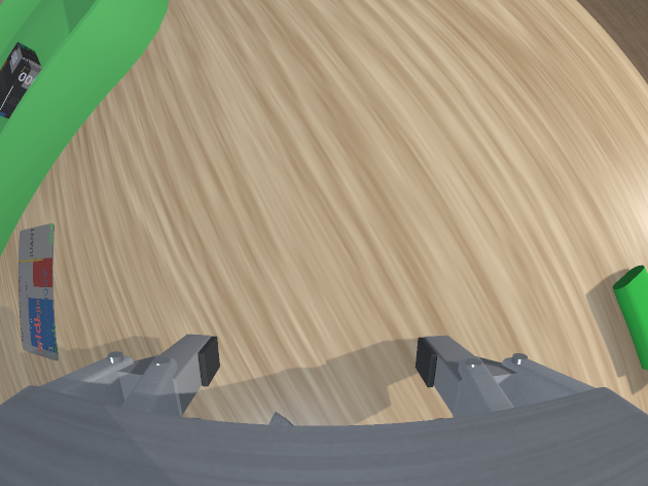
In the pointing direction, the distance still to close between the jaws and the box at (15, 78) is 76mm.
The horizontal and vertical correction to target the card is 185mm to the left and 2mm up.
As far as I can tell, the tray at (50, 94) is 129mm from the camera.
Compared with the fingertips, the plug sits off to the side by 123mm to the right.
